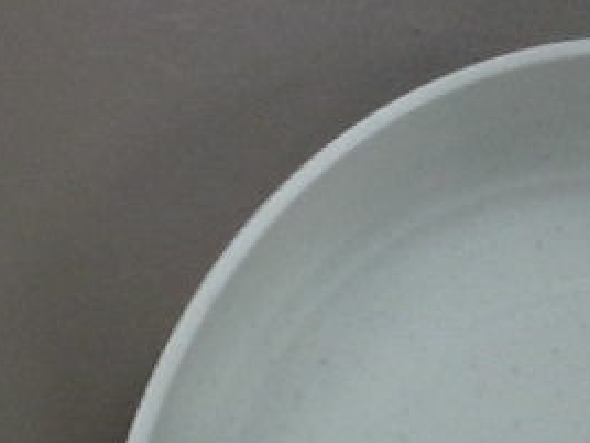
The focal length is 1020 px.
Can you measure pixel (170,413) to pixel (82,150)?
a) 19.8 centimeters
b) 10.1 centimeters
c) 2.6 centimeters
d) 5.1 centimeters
d

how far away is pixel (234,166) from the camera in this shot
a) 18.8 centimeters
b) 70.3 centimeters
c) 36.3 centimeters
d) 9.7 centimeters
a

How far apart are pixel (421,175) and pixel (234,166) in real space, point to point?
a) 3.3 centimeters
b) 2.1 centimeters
a

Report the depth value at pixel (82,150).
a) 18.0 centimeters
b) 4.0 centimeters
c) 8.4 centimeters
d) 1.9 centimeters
a

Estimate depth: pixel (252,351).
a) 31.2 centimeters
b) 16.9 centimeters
b

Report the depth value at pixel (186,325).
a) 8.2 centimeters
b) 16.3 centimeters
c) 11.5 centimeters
b

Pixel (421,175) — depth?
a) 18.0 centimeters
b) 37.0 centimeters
a

